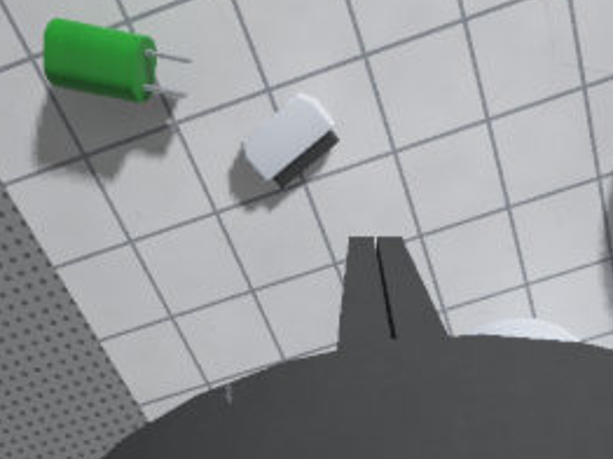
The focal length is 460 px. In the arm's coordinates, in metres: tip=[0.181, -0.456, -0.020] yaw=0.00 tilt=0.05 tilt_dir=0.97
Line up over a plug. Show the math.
Plug: at (291, 141)
Spot straight below the gripper: (358, 185)
Error right in the picture ≈ -0.028 m
Error up in the picture ≈ 0.021 m
Picture right, in the arm's axes = (cos(yaw), sin(yaw)) = (cos(0.00), sin(0.00)) = (1.000, 0.000)
Picture up, in the arm's axes = (-sin(yaw), cos(yaw)) = (0.000, 1.000)
Move = error right × picture right + error up × picture up = -0.028 × (1.000, 0.000) + 0.021 × (0.000, 1.000) = (-0.028, 0.021) m
Goal = tip + move = (0.181, -0.456) + (-0.028, 0.021) = (0.153, -0.435) m
Distance to move = √((-0.028)² + 0.021²) = 0.035 m
Lined up before moving (within 0.02 m)? 0.035 ≥ 0.02, so no
